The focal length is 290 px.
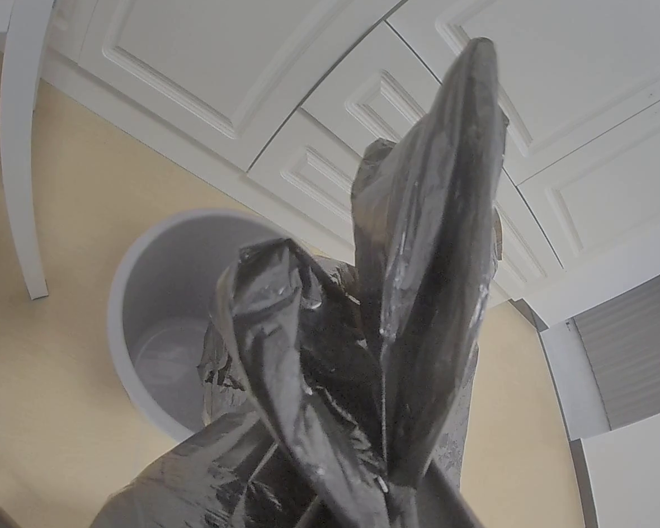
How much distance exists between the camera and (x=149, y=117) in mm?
484

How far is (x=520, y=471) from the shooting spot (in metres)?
0.817

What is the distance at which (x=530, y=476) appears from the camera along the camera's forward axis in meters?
0.844

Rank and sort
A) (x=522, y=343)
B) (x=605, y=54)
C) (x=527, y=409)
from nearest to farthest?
(x=605, y=54)
(x=527, y=409)
(x=522, y=343)

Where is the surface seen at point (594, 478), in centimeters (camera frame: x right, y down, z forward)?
(165.9, 141.7, 107.7)

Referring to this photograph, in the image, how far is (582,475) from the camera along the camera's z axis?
1150 millimetres

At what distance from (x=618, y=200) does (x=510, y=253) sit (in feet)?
1.002

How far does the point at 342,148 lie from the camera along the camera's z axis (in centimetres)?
49.7

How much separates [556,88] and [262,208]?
2.004 ft

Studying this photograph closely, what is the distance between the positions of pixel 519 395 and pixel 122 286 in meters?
1.548

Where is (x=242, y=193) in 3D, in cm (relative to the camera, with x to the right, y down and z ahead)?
(-18.7, -14.9, 60.9)

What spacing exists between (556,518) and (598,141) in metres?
1.639

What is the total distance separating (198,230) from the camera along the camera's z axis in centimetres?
27.2

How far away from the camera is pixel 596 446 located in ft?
3.889

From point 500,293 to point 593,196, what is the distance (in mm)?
384

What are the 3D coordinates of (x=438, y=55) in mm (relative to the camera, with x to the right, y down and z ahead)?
(145, -312, 357)

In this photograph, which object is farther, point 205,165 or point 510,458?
point 510,458

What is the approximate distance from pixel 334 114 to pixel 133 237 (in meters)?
0.380

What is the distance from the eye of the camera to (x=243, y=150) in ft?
1.718

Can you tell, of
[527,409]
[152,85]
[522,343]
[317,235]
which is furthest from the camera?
[522,343]

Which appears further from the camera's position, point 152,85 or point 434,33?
point 152,85

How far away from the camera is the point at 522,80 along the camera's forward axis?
1.160 feet

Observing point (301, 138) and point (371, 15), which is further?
point (301, 138)
